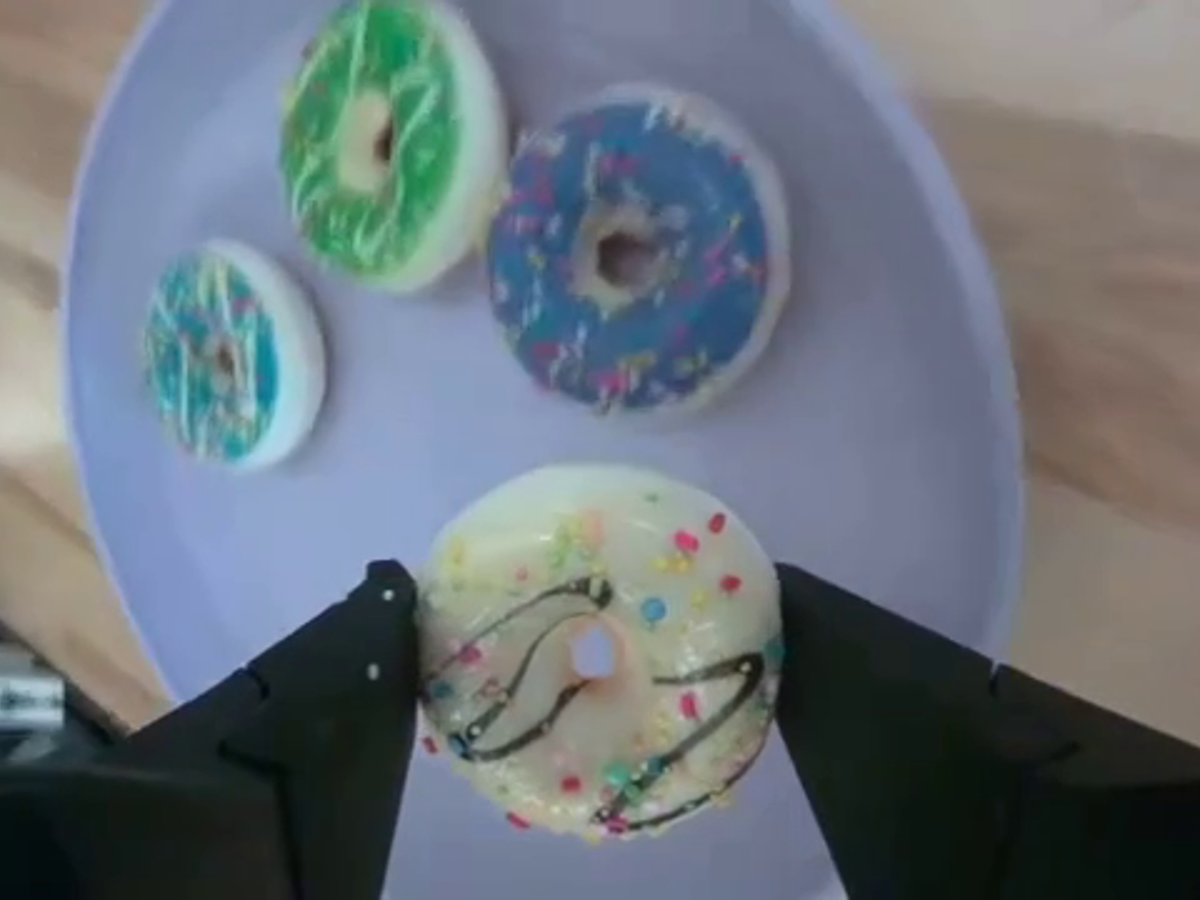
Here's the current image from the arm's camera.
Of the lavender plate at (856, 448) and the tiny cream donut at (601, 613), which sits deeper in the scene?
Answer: the lavender plate
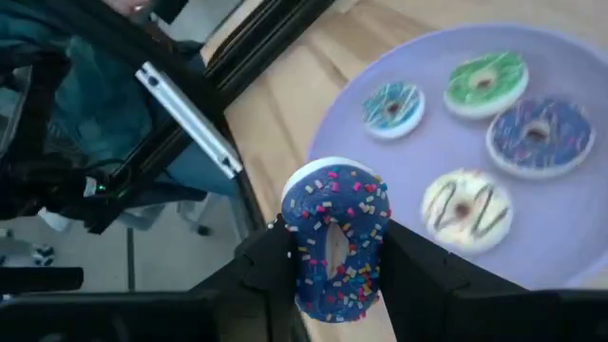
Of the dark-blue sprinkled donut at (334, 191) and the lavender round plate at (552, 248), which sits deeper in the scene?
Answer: the lavender round plate
